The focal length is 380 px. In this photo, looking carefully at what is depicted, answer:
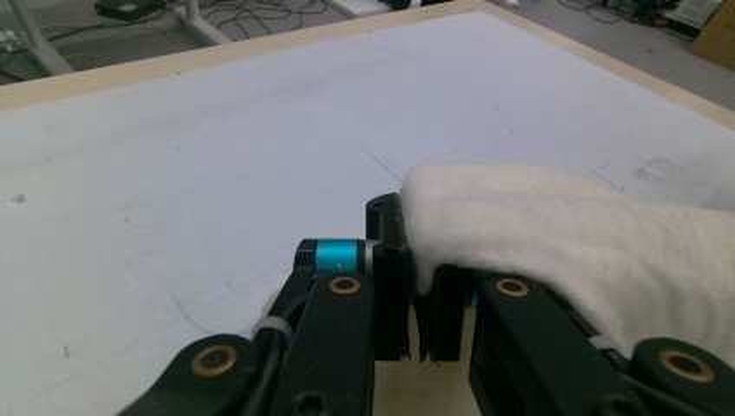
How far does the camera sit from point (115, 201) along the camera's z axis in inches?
8.14

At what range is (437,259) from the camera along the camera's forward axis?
84 millimetres

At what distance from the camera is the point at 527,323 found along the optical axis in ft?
0.20

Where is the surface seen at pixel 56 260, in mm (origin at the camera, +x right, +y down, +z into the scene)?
(-149, 25, 179)

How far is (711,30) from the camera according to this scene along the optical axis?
7.386ft

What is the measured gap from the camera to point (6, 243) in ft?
0.60

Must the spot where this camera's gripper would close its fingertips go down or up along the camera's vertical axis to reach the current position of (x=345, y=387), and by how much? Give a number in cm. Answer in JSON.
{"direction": "down", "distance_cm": 1.6}

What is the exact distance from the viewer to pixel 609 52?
2.18 meters

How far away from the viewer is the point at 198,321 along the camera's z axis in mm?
167

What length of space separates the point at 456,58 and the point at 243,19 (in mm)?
1860

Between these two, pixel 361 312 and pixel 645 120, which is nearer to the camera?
pixel 361 312

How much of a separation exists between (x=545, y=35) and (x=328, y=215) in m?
0.43

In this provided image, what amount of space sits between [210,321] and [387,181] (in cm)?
13.3

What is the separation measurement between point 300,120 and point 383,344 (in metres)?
0.22

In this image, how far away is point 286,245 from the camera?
0.659 ft

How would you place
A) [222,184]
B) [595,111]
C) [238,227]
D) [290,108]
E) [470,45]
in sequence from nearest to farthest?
[238,227], [222,184], [290,108], [595,111], [470,45]

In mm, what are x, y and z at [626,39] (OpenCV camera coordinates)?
(1650, -1080, 2380)

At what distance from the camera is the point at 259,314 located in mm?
173

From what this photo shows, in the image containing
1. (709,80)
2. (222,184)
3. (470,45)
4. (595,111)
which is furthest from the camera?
(709,80)

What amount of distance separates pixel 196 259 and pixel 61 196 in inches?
3.53

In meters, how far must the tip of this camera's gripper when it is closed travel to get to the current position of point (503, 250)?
0.04

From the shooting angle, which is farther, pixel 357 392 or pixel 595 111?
pixel 595 111

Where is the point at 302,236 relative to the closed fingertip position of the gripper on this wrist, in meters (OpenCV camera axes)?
(-0.045, 0.008, 0.093)

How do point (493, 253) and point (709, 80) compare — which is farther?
point (709, 80)

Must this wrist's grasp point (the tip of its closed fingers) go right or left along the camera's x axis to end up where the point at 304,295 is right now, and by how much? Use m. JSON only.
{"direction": "left", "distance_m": 0.023}

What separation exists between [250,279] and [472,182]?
12.2 cm

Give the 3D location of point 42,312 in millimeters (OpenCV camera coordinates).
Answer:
(-141, 45, 161)
